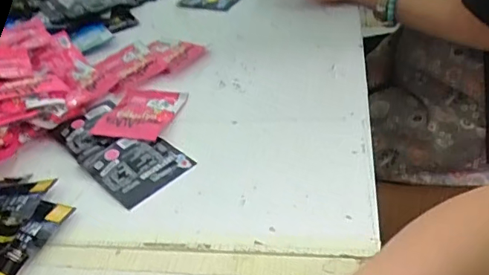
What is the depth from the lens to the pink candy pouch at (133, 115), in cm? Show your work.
Edge pixels: (90, 133), (188, 94)
Real size parallel to the image plane ~ 13.0 cm
Size in pixels = sqrt((188 - 90)**2 + (133 - 94)**2) = 105 px
Focal length ~ 480 px
Depth = focal length * real size / size in pixels = 480 * 13.0 / 105 = 59.4 cm
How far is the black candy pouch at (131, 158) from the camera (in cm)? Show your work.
Edge pixels: (51, 134), (195, 164)
Real size parallel to the image plane ~ 16.8 cm
Size in pixels = sqrt((195 - 51)**2 + (164 - 134)**2) = 147 px
Depth = focal length * real size / size in pixels = 480 * 16.8 / 147 = 54.9 cm
